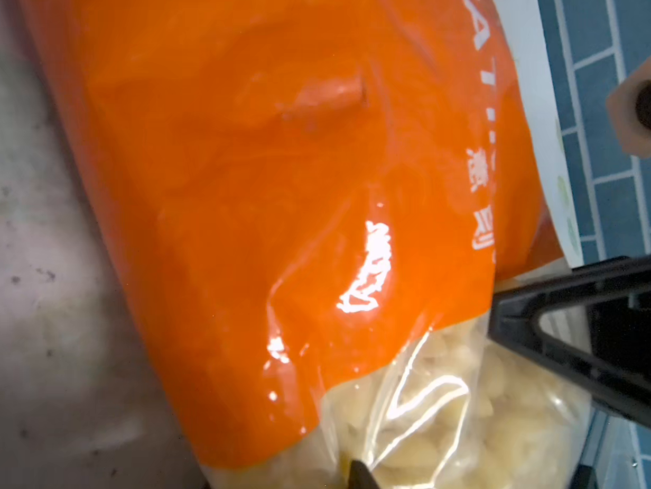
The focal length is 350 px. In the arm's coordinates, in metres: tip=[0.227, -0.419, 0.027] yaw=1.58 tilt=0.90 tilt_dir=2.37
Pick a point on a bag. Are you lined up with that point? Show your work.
Bag: pixel (285, 85)
Spot straight below the gripper: (284, 479)
Gap right in the picture ≈ -0.025 m
Gap up in the picture ≈ 0.078 m
Picture right, in the arm's axes = (cos(yaw), sin(yaw)) = (cos(1.58), sin(1.58)) = (-0.009, 1.000)
Picture up, in the arm's axes = (-sin(yaw), cos(yaw)) = (-1.000, -0.009)
Move = gap right × picture right + gap up × picture up = -0.025 × (-0.009, 1.000) + 0.078 × (-1.000, -0.009) = (-0.078, -0.026) m
Goal = tip + move = (0.227, -0.419) + (-0.078, -0.026) = (0.149, -0.445) m
Length of the move = √((-0.078)² + (-0.026)²) = 0.082 m
Lined up (within 0.02 m)? 0.082 ≥ 0.02, so no
